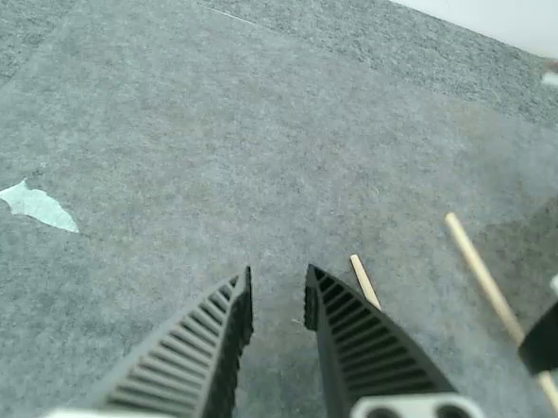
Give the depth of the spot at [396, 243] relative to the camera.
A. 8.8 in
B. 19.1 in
A

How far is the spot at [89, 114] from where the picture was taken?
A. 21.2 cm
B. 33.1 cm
A

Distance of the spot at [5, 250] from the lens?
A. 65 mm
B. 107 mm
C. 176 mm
C

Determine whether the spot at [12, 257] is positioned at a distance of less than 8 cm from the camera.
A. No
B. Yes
A

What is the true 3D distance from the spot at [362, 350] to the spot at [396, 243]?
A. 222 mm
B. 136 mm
B

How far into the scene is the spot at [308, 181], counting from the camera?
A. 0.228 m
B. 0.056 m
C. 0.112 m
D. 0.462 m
A

